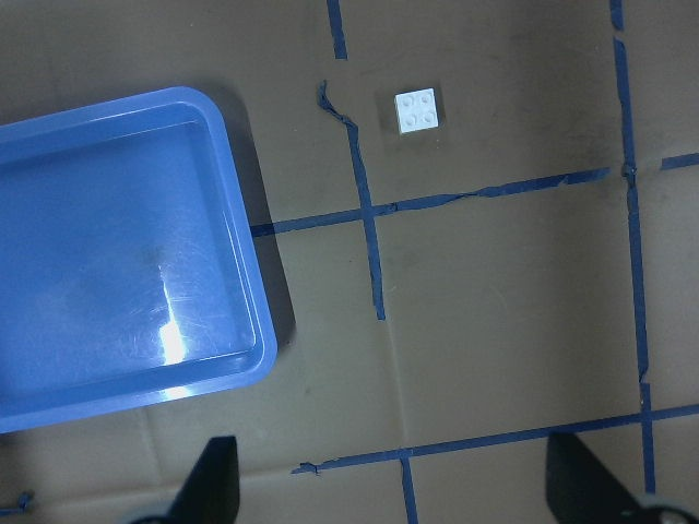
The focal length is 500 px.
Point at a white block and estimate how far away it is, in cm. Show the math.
Location: (416, 108)
Opposite edges: (413, 92), (419, 129)
Apparent size = √((419 - 413)² + (129 - 92)²) = 37 px
True size ≈ 3.1 cm
Distance = focal length · true size / apparent size = 500 · 3.1 / 37 = 41.9 cm
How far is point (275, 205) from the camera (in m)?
0.46
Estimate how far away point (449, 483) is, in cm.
50.5
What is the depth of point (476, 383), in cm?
48.7
